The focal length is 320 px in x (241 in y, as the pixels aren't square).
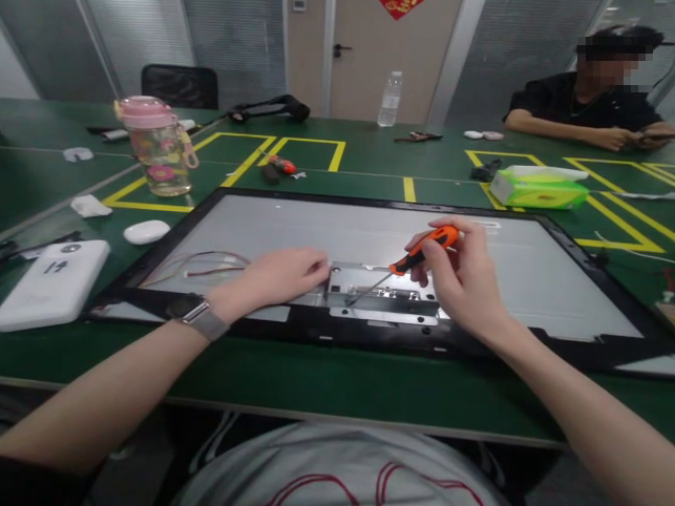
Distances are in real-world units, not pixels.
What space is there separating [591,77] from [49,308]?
6.098 feet

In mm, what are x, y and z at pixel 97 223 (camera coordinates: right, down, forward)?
(-387, -63, 506)

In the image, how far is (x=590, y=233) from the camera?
0.557m

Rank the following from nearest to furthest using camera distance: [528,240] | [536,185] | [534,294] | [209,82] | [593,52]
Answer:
[534,294], [528,240], [536,185], [593,52], [209,82]

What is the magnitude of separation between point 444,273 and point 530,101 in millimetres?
1621

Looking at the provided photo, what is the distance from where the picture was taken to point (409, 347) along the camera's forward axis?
0.342m

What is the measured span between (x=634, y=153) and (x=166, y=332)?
1.487m

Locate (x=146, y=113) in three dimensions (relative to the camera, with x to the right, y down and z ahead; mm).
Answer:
(-297, -287, 455)

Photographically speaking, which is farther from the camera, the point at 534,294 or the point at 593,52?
the point at 593,52

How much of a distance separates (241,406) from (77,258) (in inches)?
11.99

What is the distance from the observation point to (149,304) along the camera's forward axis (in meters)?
0.364

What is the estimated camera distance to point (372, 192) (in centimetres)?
63.8

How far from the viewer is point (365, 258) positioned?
1.429 feet

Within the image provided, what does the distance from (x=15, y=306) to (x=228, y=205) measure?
31.5 cm

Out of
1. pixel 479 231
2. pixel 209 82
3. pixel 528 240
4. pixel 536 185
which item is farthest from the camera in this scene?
pixel 209 82

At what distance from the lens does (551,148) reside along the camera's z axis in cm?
102.6

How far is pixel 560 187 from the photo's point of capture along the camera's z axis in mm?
601

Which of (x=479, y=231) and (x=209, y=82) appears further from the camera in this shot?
(x=209, y=82)

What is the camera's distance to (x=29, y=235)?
0.463m

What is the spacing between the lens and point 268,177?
0.667 m

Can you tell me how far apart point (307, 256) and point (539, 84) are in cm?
158.9

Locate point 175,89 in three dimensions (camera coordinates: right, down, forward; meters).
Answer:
(-0.876, -1.173, 1.563)
